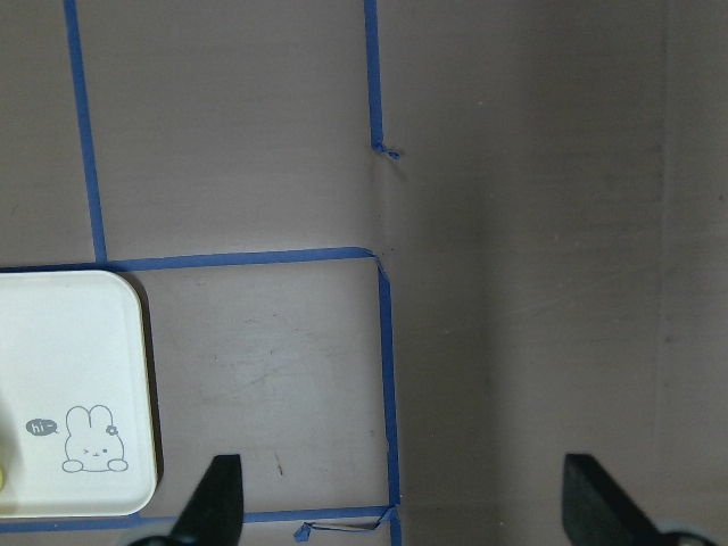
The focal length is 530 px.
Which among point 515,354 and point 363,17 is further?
point 515,354

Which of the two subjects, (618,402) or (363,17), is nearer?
(363,17)

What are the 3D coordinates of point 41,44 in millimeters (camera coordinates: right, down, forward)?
(-264, -187, 426)

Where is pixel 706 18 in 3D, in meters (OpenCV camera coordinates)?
(0.275, -0.208, 0.424)

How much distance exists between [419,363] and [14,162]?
38.3 cm

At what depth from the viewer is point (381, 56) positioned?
427mm

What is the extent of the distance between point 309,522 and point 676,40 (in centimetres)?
52.1

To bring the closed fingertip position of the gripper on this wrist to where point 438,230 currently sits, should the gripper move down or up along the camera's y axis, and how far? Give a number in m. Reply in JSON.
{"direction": "up", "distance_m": 0.096}

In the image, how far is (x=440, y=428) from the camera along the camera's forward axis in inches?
18.65

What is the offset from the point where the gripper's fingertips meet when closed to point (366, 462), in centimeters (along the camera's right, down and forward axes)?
(-1.2, 11.2, 31.8)

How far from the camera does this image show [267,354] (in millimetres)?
464

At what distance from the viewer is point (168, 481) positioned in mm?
482

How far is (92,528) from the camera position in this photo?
488 mm

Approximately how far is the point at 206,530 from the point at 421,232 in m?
0.357

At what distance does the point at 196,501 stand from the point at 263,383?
35.6 cm

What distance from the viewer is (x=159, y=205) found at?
1.461 ft

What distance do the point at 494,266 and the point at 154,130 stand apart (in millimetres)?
307

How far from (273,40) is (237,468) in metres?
0.376

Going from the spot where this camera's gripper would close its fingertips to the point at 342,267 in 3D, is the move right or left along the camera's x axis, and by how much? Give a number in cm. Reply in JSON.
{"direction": "left", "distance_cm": 3.3}

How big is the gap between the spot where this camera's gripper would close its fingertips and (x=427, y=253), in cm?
30.3

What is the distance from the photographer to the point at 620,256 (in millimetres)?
451

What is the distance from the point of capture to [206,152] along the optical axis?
43.9 cm

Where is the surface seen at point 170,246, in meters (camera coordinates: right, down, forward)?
(-0.168, -0.025, 0.450)

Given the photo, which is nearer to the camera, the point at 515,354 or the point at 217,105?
the point at 217,105

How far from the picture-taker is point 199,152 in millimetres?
439
